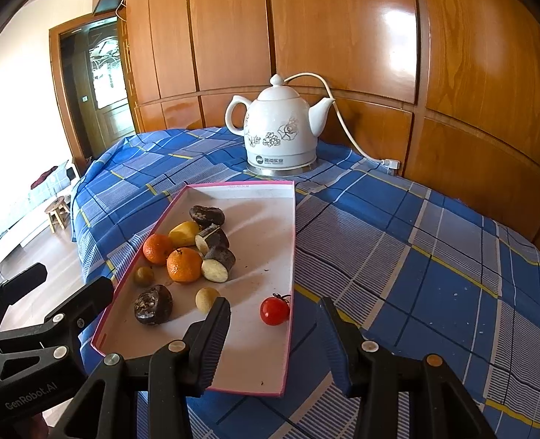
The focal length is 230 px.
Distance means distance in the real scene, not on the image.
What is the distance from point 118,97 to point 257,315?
15.387 ft

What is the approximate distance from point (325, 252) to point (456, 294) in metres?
0.18

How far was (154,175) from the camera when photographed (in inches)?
20.78

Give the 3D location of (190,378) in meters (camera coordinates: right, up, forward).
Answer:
(-0.026, -0.050, 0.056)

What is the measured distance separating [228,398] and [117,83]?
4.83 meters

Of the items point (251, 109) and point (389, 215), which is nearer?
point (389, 215)

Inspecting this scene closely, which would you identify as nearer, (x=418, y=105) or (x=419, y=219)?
(x=419, y=219)

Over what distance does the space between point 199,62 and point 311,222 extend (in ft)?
2.52

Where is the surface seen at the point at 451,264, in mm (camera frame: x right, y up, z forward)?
(254, -56, 240)

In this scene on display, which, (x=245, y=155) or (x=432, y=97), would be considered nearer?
(x=432, y=97)

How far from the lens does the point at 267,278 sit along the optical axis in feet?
0.79

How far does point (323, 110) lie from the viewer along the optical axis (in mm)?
388

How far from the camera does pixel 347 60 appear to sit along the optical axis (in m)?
0.40

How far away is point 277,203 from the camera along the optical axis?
13.95 inches

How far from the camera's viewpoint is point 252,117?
0.41m

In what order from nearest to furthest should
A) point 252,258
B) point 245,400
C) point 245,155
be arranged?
1. point 245,400
2. point 252,258
3. point 245,155

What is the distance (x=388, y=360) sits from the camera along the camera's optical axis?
6.1 centimetres

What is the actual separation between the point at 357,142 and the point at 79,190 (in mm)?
843

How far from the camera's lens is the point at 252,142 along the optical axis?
1.400ft

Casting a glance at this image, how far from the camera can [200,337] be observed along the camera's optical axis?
7.6 cm

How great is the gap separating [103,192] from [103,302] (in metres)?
0.54

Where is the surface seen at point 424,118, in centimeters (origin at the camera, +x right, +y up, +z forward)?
(31.7, 21.8, 35.9)

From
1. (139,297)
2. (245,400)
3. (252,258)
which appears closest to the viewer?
(245,400)
